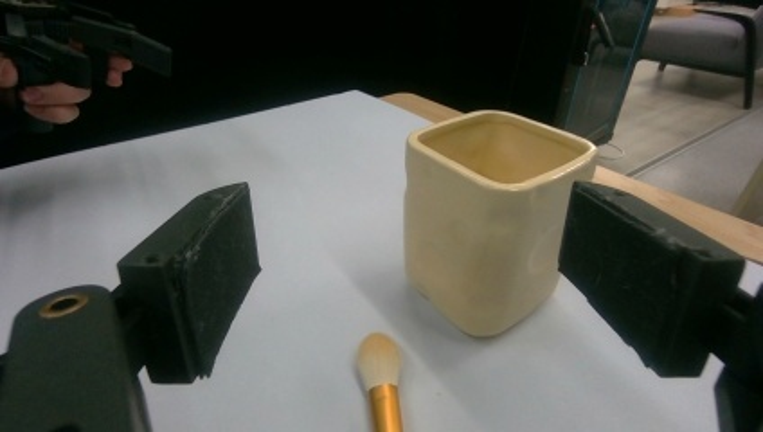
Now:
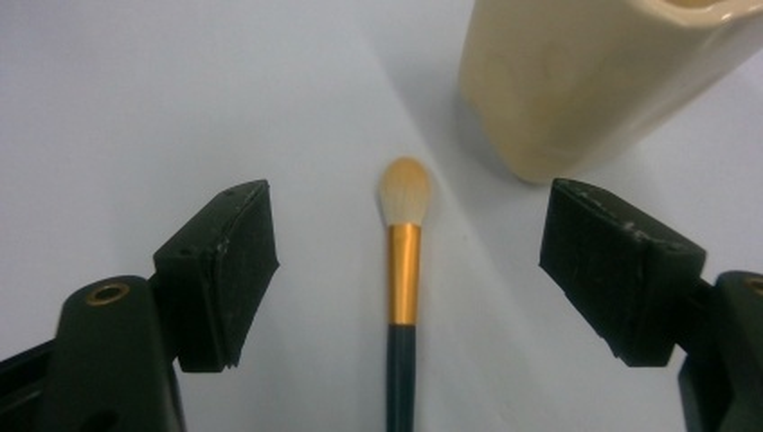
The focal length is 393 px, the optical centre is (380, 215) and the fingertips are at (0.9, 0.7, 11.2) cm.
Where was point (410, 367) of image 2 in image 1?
out of view
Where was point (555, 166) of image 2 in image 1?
[493, 316]
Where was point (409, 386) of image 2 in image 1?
out of view
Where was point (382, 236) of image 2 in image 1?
[363, 402]
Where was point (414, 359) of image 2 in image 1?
out of view
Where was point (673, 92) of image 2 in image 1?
[542, 239]
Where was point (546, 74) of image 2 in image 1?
[458, 242]
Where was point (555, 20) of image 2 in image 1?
[450, 206]
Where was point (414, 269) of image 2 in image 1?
[398, 425]
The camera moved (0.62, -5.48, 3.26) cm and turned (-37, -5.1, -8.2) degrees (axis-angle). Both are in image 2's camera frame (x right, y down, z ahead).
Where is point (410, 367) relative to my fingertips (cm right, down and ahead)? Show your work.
Same point in image 1: out of view, so can't triangulate
Estimated depth ≈ 16.5 cm
Right of the camera = (x - centre x) * depth / focal length = (410 - 380) * 16.5 / 393 = 1.3 cm
Down from the camera = (y - centre y) * depth / focal length = (367 - 215) * 16.5 / 393 = 6.4 cm
Offset = (right, down, depth) - fingertips = (1.3, 6.4, 16.5) - (0.9, 0.7, 11.2) = (0.4, 5.7, 5.3) cm
Is that point where the fingertips would close? no
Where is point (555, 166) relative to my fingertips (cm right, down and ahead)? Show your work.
Same point in image 1: (493, 316)
Lens distortion: small
With the camera's turn undone = (493, 316) rotated by (37, 5.1, 8.2) degrees = (540, 71)
Shift in y = 71 - 166 = -95 px
Pixels from centre = 71 - 215 = -144 px
Depth = (focal length * move down - pixels from centre * move ahead) / shift = (393 * (-5.48) - (-144) * 3.26) / (-95) = (-2153.64 - (-469.44)) / (-95) = -1684.2 / (-95) = 17.7 cm
Right of the camera = (x - centre x) * depth / focal length = (555 - 380) * 17.7 / 393 = 7.9 cm
Down from the camera = (y - centre y) * depth / focal length = (166 - 215) * 17.7 / 393 = -2.2 cm
Offset = (right, down, depth) - fingertips = (7.9, -2.2, 17.7) - (0.9, 0.7, 11.2) = (7.0, -2.9, 6.5) cm
Is that point where the fingertips would close? no
